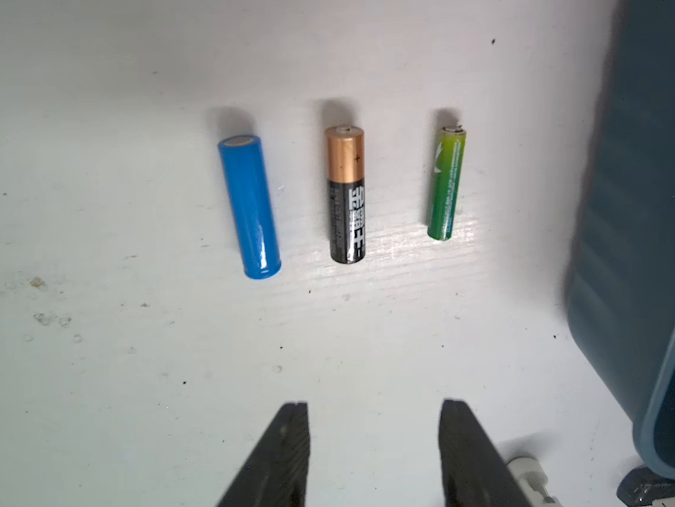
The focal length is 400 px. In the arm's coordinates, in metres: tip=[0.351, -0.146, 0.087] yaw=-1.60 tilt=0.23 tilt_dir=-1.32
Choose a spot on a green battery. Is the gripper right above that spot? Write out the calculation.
Green battery: pixel (453, 136)
Going straight down, the gripper lands at: (343, 268)
Error right in the image ≈ 0.042 m
Error up in the image ≈ 0.044 m
Image right, in the arm's axes = (cos(yaw), sin(yaw)) = (cos(-1.60), sin(-1.60)) = (-0.029, -1.000)
Image up, in the arm's axes = (-sin(yaw), cos(yaw)) = (1.000, -0.029)
Move = error right × image right + error up × image up = 0.042 × (-0.029, -1.000) + 0.044 × (1.000, -0.029) = (0.043, -0.043) m
Goal = tip + move = (0.351, -0.146) + (0.043, -0.043) = (0.394, -0.189) m
Distance to move = √(0.043² + (-0.043)²) = 0.061 m
Lined up (within 0.02 m)? 0.061 ≥ 0.02, so no
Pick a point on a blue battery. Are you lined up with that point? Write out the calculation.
Blue battery: pixel (243, 163)
Going straight down, the gripper lands at: (343, 268)
Error right in the image ≈ -0.031 m
Error up in the image ≈ 0.042 m
Image right, in the arm's axes = (cos(yaw), sin(yaw)) = (cos(-1.60), sin(-1.60)) = (-0.029, -1.000)
Image up, in the arm's axes = (-sin(yaw), cos(yaw)) = (1.000, -0.029)
Move = error right × image right + error up × image up = -0.031 × (-0.029, -1.000) + 0.042 × (1.000, -0.029) = (0.043, 0.030) m
Goal = tip + move = (0.351, -0.146) + (0.043, 0.030) = (0.394, -0.116) m
Distance to move = √(0.043² + 0.030²) = 0.052 m
Lined up (within 0.02 m)? 0.052 ≥ 0.02, so no
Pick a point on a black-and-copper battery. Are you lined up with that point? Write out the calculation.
Black-and-copper battery: pixel (342, 136)
Going straight down, the gripper lands at: (343, 268)
Error right in the image ≈ 0.002 m
Error up in the image ≈ 0.048 m
Image right, in the arm's axes = (cos(yaw), sin(yaw)) = (cos(-1.60), sin(-1.60)) = (-0.029, -1.000)
Image up, in the arm's axes = (-sin(yaw), cos(yaw)) = (1.000, -0.029)
Move = error right × image right + error up × image up = 0.002 × (-0.029, -1.000) + 0.048 × (1.000, -0.029) = (0.048, -0.003) m
Goal = tip + move = (0.351, -0.146) + (0.048, -0.003) = (0.399, -0.149) m
Distance to move = √(0.048² + (-0.003)²) = 0.048 m
Lined up (within 0.02 m)? 0.048 ≥ 0.02, so no
